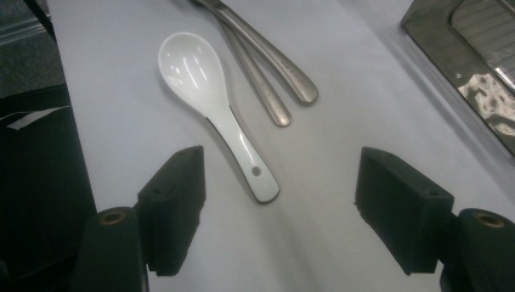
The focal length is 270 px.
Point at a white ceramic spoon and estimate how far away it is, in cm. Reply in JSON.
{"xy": [209, 91], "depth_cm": 19.2}
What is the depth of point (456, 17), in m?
0.182
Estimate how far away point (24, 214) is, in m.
0.217
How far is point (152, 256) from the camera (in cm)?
7.0
